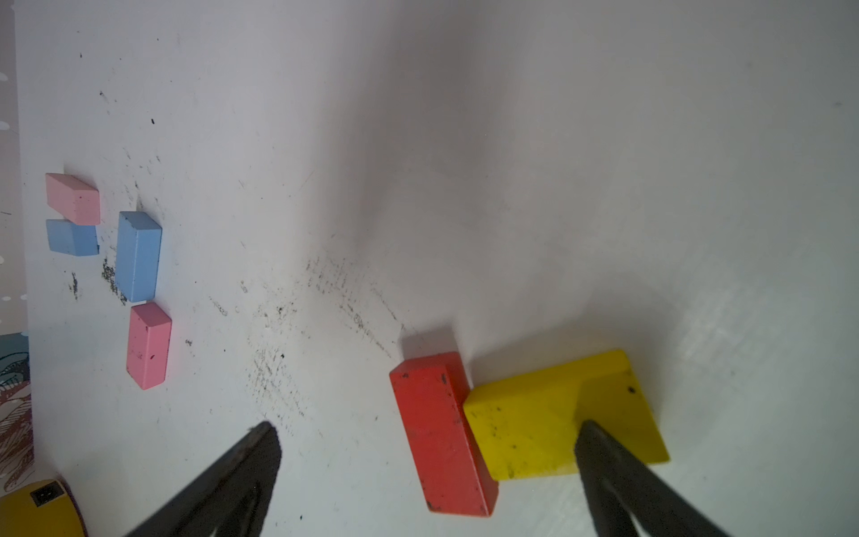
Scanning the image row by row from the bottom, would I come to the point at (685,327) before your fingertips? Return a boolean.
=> false
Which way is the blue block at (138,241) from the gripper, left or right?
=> left
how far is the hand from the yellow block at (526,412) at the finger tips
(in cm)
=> about 3.7 centimeters
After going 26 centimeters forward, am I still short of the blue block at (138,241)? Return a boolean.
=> false
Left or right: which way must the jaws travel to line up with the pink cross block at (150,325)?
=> left
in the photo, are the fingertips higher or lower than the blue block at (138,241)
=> lower
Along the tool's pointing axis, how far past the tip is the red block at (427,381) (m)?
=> about 0.029 meters
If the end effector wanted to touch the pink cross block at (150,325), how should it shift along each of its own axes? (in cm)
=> left 21.1 centimeters, down 5.2 centimeters, forward 12.1 centimeters
